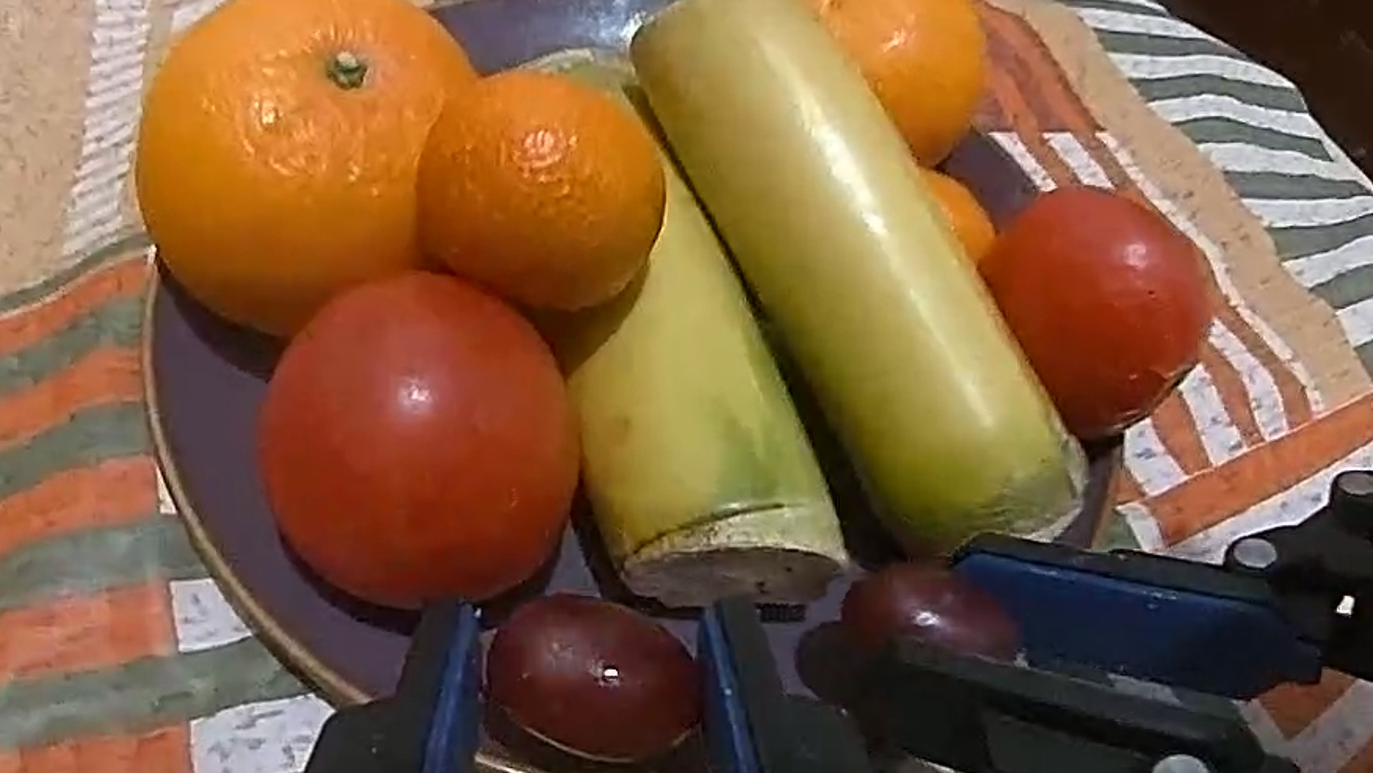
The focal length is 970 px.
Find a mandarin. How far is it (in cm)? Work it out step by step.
Location: (541, 187)
Opposite edges: (424, 152), (659, 230)
Size in the image = sqrt((659 - 424)^2 + (230 - 152)^2) = 248 px
Physical size: about 3.6 cm
Distance = focal length * physical size / size in the image = 970 * 3.6 / 248 = 14.1 cm
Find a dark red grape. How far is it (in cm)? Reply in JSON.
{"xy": [596, 681], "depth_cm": 11.8}
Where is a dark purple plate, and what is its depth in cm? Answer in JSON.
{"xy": [196, 391], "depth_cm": 15.9}
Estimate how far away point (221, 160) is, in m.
0.141
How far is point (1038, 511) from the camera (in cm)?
14.0
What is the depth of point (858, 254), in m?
0.152
